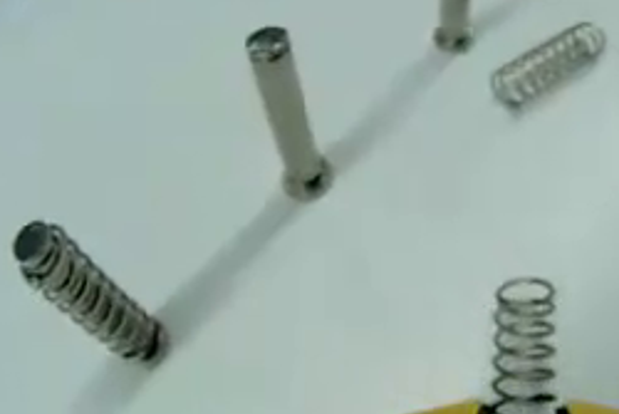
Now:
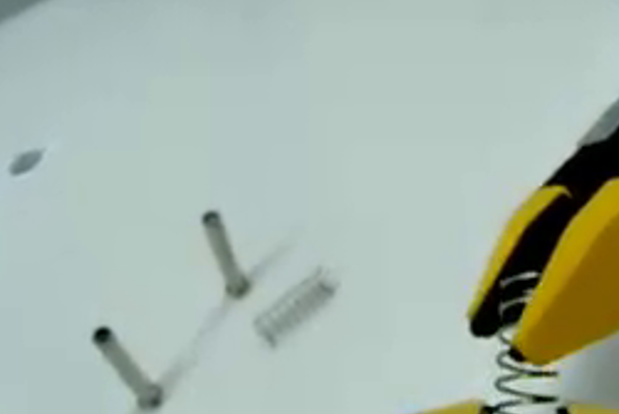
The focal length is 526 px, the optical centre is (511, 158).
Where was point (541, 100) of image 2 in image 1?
out of view
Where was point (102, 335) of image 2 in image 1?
[268, 39]
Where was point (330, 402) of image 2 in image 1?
[613, 195]
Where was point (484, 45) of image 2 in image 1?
out of view
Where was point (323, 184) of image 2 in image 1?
out of view
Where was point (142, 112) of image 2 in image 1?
out of view
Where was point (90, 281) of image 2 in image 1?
[216, 30]
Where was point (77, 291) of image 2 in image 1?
[195, 42]
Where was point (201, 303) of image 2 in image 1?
[397, 54]
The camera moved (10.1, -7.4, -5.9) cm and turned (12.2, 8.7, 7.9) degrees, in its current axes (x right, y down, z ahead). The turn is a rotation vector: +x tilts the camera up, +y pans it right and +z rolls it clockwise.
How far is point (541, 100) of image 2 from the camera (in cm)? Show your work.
Match in image 1: out of view, so can't triangulate
Estimated depth ~ 48.0 cm
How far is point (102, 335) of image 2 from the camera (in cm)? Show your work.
Match in image 1: (268, 39)
Lens distortion: too large to triangulate
Estimated depth ~ 17.2 cm
